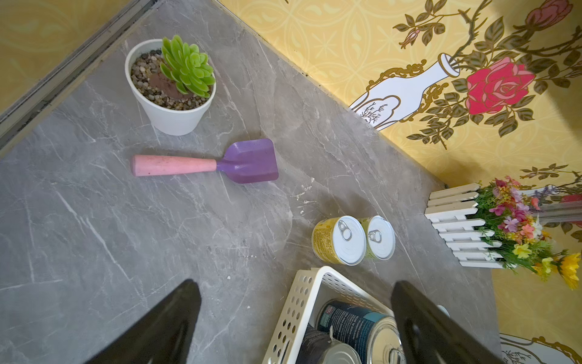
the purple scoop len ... 9.8 centimeters.
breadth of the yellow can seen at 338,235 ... 9.4 centimeters.
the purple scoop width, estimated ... 6.6 centimeters.
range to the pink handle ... 25.1 centimeters.
